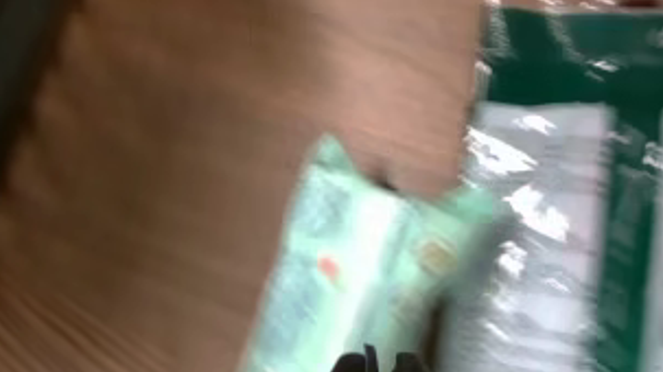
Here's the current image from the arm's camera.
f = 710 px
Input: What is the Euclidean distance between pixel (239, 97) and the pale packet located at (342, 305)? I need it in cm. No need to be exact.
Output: approx 13 centimeters
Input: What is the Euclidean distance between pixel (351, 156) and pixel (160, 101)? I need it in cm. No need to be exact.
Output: approx 12 centimeters
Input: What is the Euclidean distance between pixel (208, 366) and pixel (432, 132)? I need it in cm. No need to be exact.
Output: approx 14 centimeters
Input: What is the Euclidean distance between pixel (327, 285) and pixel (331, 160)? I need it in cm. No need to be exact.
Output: approx 5 centimeters
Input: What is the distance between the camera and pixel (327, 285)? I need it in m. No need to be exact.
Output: The camera is 0.26 meters from pixel (327, 285).
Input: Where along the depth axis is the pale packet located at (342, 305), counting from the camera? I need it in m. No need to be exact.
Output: Its depth is about 0.25 meters.
